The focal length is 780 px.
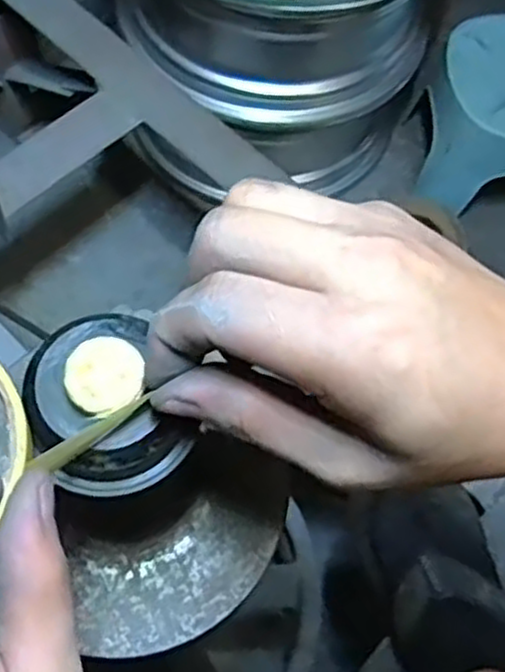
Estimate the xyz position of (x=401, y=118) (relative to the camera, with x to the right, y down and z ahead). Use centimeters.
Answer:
(22.3, -32.7, 115.6)

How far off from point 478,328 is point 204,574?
17.8cm

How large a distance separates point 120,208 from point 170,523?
0.81 meters

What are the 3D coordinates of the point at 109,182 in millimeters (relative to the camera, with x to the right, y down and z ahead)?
(-207, -223, 1104)

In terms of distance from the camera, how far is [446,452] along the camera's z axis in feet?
0.71

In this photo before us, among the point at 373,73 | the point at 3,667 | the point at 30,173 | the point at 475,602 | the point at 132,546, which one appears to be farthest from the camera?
the point at 373,73

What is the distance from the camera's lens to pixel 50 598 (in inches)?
8.29

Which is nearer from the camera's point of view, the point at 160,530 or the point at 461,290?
the point at 461,290

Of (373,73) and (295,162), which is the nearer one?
(373,73)

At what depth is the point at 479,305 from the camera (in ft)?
0.74

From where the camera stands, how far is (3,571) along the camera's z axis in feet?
0.69

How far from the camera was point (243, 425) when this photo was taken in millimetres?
232

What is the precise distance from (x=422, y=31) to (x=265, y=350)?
893 millimetres

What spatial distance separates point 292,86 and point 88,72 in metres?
0.25

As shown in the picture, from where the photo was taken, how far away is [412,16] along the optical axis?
3.154 ft

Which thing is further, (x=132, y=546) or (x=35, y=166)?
(x=35, y=166)

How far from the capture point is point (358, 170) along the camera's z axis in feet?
3.73

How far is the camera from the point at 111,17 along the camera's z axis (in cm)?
98.3

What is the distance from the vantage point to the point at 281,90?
941 millimetres

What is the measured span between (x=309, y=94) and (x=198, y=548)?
0.71 metres

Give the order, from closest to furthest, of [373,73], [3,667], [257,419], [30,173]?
[3,667]
[257,419]
[30,173]
[373,73]

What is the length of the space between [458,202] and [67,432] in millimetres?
907

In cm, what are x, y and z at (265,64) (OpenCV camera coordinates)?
(1.6, -33.8, 94.8)
